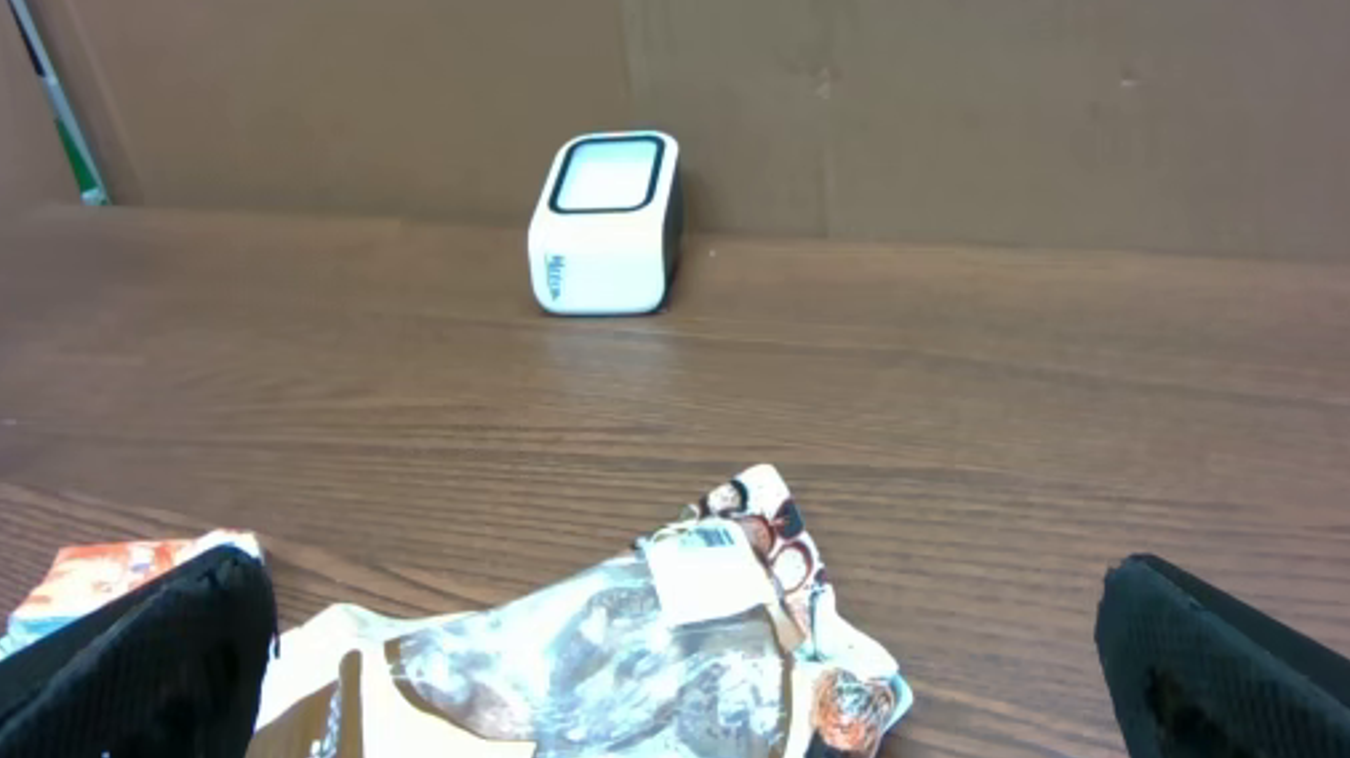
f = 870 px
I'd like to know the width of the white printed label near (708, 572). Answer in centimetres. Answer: 3.7 centimetres
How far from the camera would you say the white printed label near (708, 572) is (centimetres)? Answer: 30.9 centimetres
